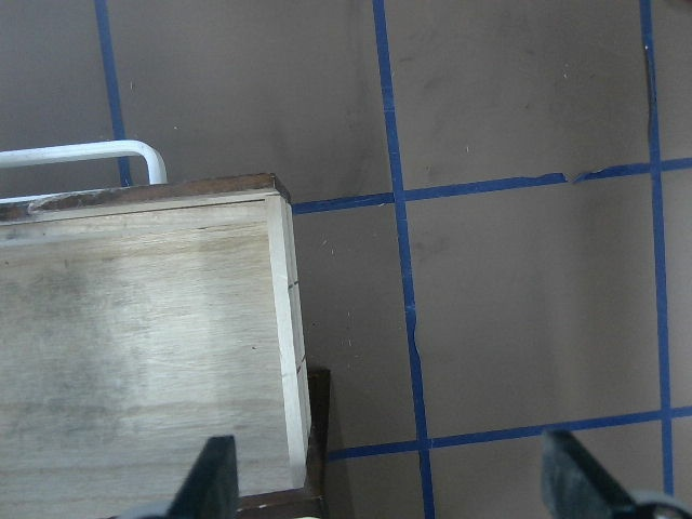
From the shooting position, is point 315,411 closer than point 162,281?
No

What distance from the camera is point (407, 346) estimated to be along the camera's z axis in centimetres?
47.2

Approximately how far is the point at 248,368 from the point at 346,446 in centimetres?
18.2

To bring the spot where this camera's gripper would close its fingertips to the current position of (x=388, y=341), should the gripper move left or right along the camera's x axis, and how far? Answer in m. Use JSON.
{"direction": "right", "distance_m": 0.027}

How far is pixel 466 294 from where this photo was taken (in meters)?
0.468

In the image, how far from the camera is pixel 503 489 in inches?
19.24

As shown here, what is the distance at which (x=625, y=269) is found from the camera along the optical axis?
18.44 inches

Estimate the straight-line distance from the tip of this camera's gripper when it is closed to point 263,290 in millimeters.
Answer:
203

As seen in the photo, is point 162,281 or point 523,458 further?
point 523,458

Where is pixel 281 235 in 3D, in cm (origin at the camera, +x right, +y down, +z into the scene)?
(-3.9, -1.6, 30.0)

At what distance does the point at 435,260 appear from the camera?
0.464m

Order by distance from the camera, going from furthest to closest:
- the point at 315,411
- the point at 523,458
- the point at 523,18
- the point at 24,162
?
the point at 523,458 > the point at 523,18 > the point at 315,411 > the point at 24,162

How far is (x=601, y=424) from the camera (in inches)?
19.05

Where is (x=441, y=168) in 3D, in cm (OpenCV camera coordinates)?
(8.6, -8.5, 45.5)

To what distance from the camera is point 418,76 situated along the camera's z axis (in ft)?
1.463

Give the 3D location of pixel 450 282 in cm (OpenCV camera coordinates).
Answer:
(9.6, 2.0, 46.6)

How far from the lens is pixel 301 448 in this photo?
298mm

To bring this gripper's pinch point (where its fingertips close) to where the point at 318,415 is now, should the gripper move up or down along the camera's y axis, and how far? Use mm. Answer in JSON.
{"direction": "down", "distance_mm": 56}

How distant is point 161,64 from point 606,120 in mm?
400

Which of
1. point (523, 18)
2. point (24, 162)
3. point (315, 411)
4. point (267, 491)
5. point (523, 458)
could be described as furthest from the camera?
point (523, 458)

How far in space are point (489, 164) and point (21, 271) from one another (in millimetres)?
383

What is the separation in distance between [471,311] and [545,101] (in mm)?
202

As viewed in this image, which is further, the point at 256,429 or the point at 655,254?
the point at 655,254

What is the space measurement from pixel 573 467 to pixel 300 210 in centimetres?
36.2

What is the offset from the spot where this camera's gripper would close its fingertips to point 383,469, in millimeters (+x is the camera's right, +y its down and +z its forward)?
(23, 143, 324)

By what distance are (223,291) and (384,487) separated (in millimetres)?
271

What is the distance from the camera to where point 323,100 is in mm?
447
